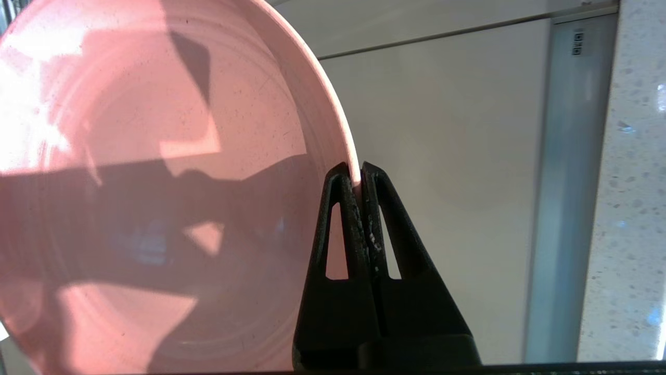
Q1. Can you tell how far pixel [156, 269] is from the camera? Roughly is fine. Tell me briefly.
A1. The camera is 21 cm from pixel [156, 269].

